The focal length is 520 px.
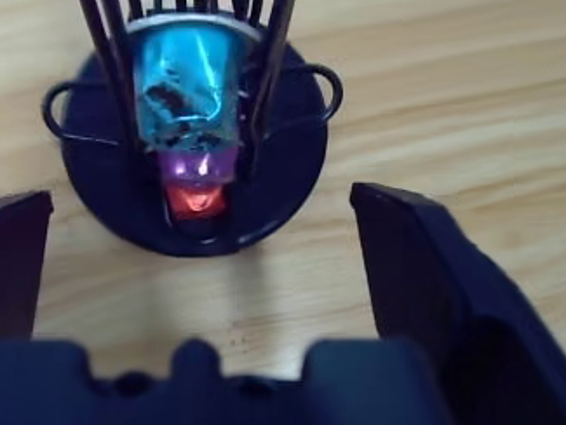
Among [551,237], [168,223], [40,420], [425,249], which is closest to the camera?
[40,420]

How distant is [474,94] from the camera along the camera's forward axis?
24.3cm

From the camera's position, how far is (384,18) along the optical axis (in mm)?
247

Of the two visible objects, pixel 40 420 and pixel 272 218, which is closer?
pixel 40 420

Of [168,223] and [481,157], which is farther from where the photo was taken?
[481,157]

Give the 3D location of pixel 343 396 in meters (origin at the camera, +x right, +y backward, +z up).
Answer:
(0.006, -0.055, -0.019)

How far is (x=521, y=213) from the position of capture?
0.231m

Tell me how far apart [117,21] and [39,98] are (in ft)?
0.406

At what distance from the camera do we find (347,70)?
9.31 inches

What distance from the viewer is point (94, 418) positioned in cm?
4.9

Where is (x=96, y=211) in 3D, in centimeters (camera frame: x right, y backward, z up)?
(-7.3, -19.5, 0.0)

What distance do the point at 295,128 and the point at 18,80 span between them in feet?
0.399

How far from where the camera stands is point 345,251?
214 mm

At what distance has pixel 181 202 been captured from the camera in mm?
171

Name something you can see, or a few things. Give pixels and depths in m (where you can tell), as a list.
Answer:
- black wire capsule rack (195,150)
- shiny blue foil capsule (188,91): 0.113 m

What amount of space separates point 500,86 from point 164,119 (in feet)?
0.595

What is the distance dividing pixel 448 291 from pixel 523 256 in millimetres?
153

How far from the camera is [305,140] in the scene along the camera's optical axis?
213 mm
